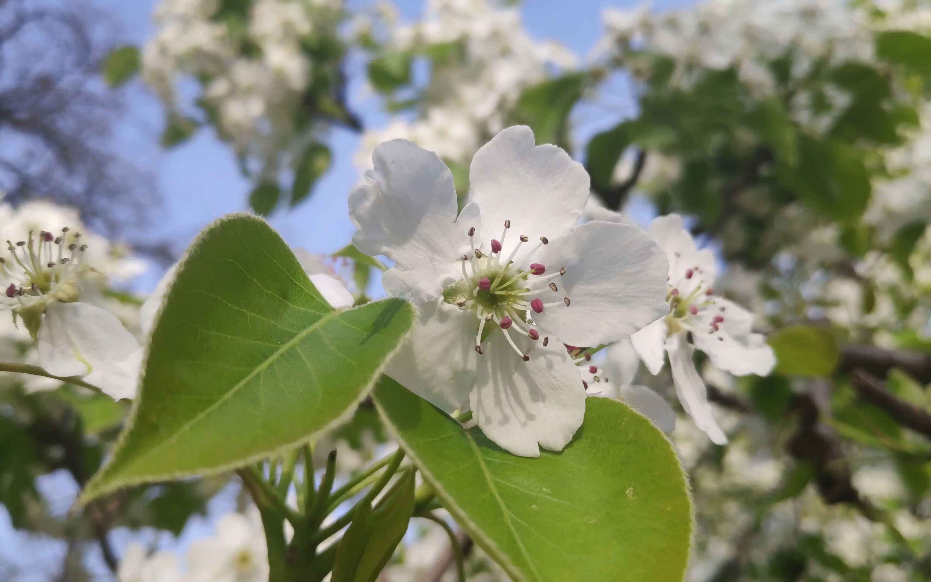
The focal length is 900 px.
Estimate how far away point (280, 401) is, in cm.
8.0
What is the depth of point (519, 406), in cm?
9.7
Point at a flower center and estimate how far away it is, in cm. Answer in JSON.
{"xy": [504, 290], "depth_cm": 10.5}
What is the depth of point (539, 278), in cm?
10.4
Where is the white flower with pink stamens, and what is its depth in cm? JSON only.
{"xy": [503, 280], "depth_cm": 10.6}
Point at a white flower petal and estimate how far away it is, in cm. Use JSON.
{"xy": [412, 218], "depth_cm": 10.0}
